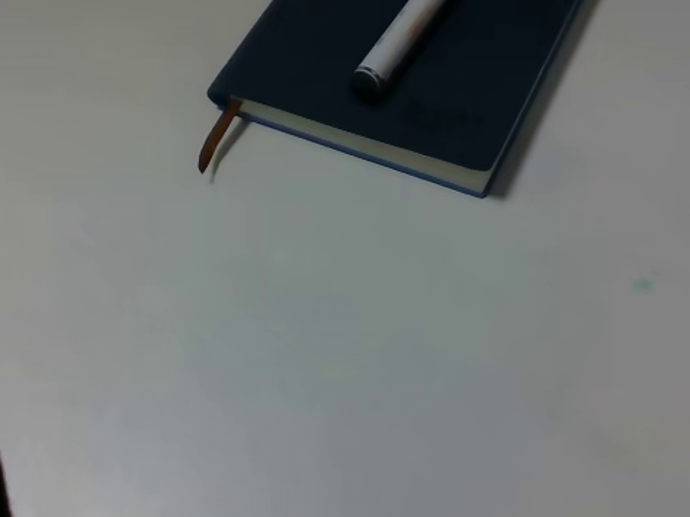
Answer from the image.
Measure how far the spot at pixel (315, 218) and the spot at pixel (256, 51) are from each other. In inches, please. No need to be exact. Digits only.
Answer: 4
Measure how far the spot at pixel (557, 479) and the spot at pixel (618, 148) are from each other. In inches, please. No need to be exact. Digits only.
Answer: 7
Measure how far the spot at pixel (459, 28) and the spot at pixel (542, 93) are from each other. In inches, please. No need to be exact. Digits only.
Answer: 2
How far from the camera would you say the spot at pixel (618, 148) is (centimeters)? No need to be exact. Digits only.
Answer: 43
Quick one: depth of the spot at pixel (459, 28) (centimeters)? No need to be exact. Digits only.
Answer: 45
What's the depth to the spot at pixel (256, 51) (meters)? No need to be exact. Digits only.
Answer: 0.46
